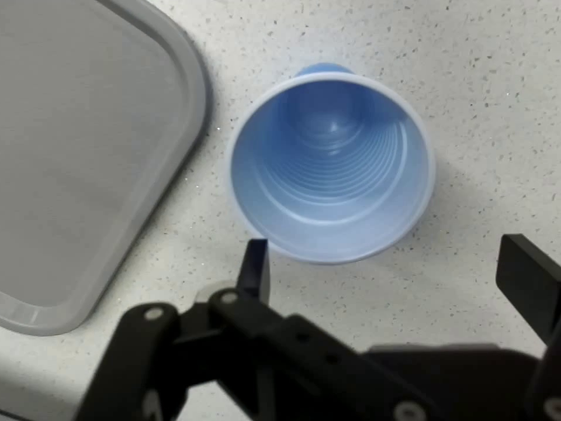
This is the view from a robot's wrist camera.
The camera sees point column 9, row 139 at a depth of 31.6 centimetres.
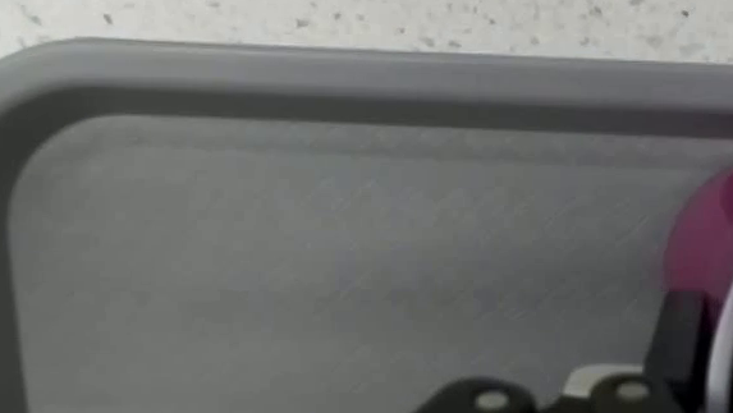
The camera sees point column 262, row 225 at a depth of 26.7 centimetres.
